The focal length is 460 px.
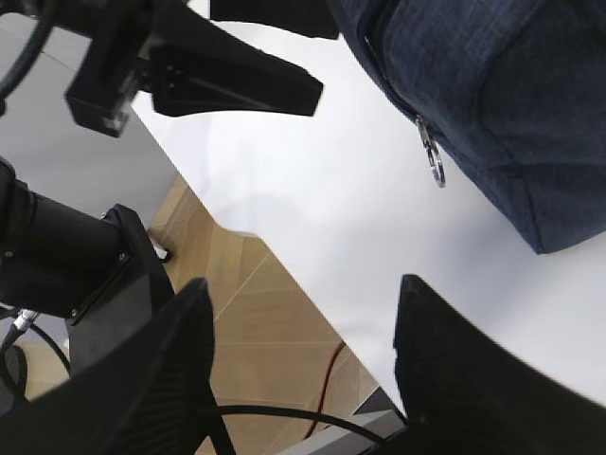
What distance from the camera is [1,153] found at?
4.696 feet

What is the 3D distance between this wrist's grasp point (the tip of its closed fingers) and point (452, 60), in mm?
83

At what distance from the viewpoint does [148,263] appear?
1.402 ft

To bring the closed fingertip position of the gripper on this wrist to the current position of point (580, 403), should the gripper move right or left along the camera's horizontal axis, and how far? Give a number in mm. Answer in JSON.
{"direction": "right", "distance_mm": 41}

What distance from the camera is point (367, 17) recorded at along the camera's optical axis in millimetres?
155

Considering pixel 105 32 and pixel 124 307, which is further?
pixel 124 307

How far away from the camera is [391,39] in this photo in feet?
0.498

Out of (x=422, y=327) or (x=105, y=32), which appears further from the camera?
(x=105, y=32)

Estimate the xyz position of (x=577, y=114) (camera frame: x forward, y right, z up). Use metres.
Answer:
(0.139, 0.081, 0.029)

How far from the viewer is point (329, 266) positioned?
0.355 m

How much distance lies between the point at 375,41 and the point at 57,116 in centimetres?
154.7

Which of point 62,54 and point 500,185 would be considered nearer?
point 500,185

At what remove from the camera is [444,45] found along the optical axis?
0.135 m

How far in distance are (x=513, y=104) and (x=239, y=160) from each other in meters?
0.359

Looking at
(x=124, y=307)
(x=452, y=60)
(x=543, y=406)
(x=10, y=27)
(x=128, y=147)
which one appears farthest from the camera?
(x=128, y=147)

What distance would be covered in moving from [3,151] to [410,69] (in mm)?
1604

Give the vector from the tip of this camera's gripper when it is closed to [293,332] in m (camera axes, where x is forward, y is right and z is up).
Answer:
(1.180, -0.033, -0.315)

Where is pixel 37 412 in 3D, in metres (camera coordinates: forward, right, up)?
(0.064, -0.037, -0.028)

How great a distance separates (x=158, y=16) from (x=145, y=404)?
164mm

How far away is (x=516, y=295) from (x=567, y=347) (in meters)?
0.037

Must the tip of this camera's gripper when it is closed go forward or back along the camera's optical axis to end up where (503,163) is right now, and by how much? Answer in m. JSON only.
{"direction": "forward", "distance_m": 0.052}

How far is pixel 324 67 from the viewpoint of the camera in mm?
447

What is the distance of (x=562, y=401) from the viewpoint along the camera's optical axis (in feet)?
0.222

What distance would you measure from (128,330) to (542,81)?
382 millimetres

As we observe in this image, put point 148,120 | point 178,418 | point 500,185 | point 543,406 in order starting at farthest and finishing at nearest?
point 148,120 → point 500,185 → point 178,418 → point 543,406

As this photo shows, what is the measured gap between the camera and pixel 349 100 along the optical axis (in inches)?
16.10

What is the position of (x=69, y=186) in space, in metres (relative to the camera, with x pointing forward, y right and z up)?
(1.596, -0.803, 0.082)
